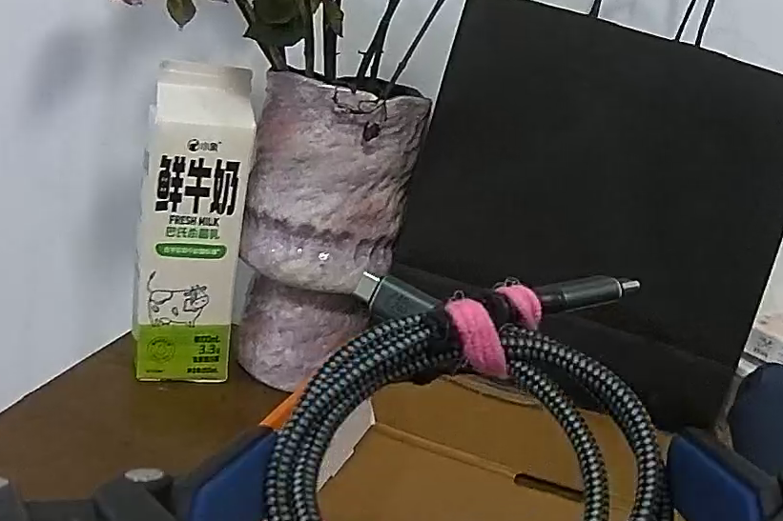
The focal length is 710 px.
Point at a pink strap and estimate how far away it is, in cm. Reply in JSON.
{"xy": [487, 330], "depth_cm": 16.2}
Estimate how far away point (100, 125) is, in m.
0.635
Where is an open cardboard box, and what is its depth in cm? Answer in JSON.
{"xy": [473, 468], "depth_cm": 49.8}
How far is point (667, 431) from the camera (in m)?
0.492
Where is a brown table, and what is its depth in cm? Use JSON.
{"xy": [45, 430], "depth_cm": 39.7}
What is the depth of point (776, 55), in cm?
53.0
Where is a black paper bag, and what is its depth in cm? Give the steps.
Location: (607, 191)
Endpoints: (419, 155), (772, 266)
Apparent span = √((772 - 419)² + (266 - 155)²) = 370 px
Real span ≈ 25.2 cm
Depth = focal length · real span / apparent span = 710 · 25.2 / 370 = 48.4 cm
